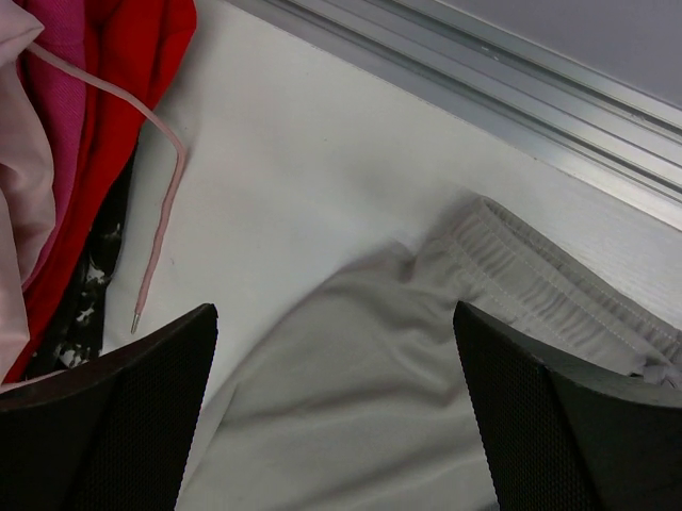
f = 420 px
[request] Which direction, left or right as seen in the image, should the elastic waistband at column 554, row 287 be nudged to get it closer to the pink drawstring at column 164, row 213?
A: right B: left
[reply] B: left
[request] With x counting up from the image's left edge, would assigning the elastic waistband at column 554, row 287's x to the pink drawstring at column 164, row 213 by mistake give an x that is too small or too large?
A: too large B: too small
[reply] A: too large
